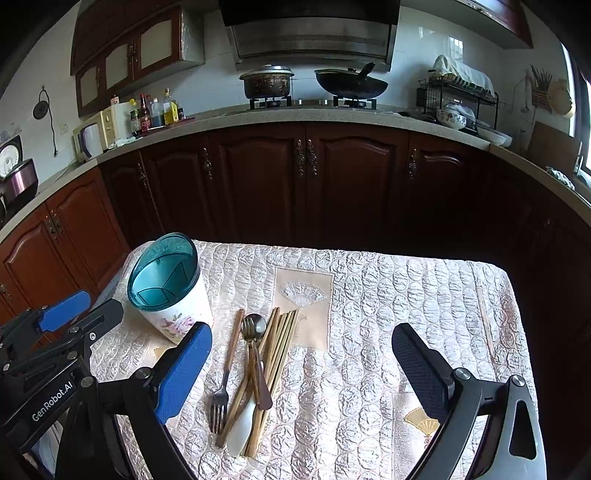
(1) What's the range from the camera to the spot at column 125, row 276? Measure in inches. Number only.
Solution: 16.0
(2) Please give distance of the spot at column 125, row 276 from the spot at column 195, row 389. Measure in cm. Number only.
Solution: 31.8
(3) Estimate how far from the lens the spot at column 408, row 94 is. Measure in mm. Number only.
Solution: 969
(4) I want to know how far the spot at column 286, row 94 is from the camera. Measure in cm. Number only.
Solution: 85.3
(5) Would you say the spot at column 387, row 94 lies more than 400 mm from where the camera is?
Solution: yes
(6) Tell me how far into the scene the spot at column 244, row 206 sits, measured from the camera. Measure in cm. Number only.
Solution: 99.2
